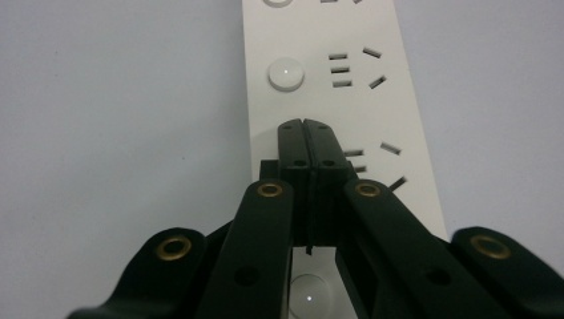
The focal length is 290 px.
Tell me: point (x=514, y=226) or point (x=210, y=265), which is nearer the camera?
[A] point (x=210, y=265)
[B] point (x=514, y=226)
A
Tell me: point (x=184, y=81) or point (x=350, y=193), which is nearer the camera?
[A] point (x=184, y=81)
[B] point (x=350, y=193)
B
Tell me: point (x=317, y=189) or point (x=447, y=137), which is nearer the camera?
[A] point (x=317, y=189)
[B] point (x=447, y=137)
A
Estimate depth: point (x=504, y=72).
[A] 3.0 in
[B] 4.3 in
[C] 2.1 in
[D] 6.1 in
D
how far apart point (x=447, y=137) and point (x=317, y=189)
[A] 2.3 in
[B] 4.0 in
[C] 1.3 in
B
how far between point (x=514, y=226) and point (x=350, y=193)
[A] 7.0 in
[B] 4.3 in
B
